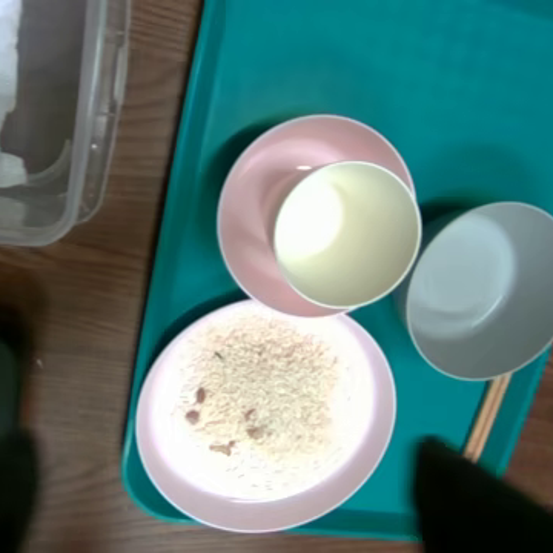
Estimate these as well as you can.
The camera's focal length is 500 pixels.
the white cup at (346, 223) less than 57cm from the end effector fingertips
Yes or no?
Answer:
Yes.
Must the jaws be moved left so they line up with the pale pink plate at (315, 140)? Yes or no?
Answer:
No.
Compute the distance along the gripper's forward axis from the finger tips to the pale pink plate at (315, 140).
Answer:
221mm.
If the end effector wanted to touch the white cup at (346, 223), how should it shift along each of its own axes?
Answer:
Right: 75mm, then down: 36mm, then forward: 229mm.
